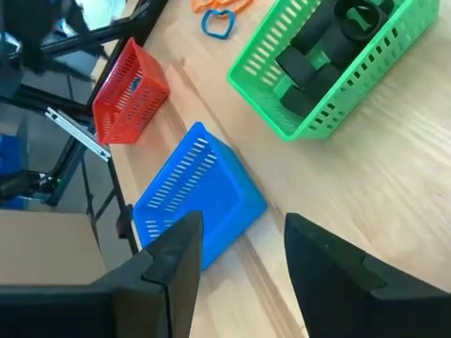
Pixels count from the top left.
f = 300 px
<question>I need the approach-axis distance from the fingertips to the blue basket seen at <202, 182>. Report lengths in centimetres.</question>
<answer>24.9 centimetres</answer>
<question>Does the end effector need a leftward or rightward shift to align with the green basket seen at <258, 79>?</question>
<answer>Right</answer>
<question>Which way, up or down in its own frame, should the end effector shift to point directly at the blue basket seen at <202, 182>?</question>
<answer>Down</answer>
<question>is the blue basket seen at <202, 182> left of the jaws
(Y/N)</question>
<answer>Y</answer>
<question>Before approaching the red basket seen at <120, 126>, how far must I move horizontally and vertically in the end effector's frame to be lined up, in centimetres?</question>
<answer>16.4 centimetres left / 4.7 centimetres down</answer>
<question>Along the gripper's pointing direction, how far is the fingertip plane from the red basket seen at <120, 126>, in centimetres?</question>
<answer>37.9 centimetres</answer>
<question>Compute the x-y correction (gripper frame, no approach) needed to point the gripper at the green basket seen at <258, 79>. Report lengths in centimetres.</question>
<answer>3.1 centimetres right / 3.5 centimetres up</answer>
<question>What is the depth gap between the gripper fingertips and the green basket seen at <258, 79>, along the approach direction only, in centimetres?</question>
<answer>22.4 centimetres</answer>
